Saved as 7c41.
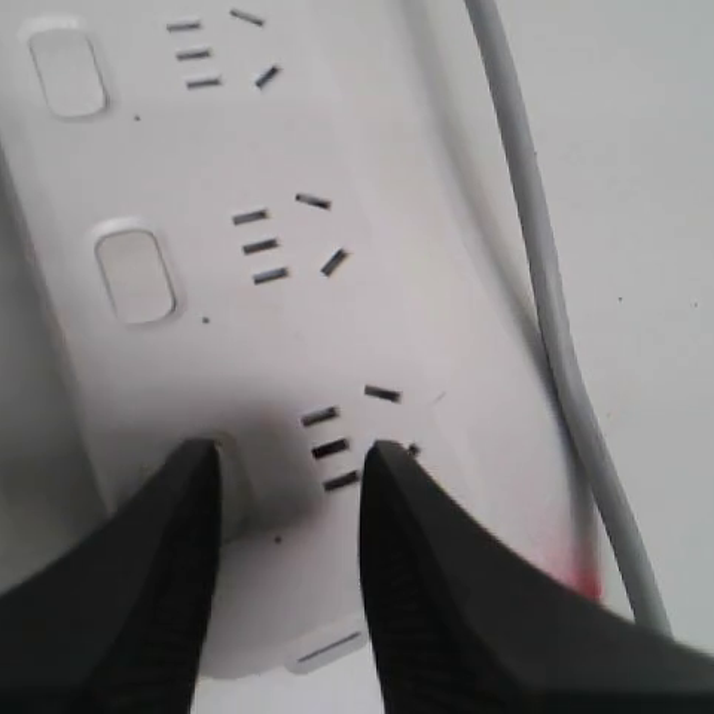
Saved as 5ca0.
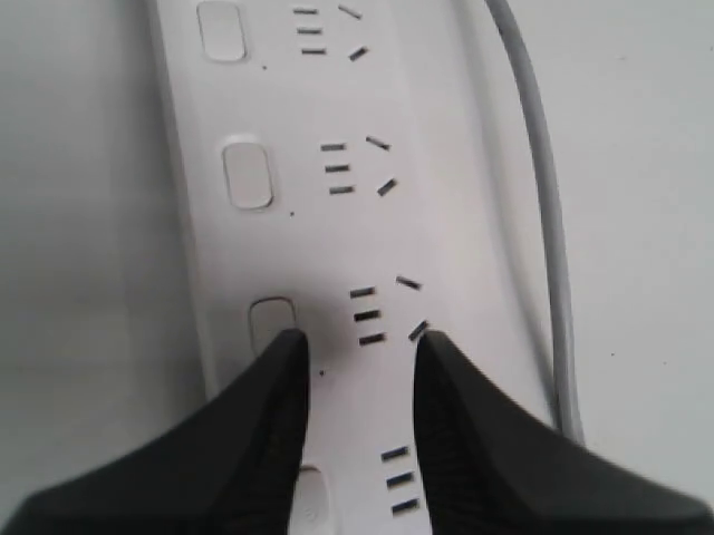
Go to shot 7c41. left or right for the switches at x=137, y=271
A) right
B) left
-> B
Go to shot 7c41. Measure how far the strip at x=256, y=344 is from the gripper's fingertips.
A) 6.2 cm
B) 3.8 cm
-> B
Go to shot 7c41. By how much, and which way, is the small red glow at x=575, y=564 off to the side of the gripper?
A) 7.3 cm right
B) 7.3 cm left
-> A
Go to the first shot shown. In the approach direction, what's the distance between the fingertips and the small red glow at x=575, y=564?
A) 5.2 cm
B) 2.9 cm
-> A
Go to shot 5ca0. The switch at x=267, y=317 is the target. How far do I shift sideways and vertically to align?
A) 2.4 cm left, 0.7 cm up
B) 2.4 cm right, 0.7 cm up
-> A
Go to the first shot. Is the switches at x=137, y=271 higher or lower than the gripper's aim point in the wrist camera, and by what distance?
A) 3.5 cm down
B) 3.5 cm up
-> B
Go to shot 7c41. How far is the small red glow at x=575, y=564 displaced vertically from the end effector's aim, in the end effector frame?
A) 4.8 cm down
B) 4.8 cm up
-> A
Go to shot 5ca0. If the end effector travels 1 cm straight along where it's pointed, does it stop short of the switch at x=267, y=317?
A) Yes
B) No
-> A
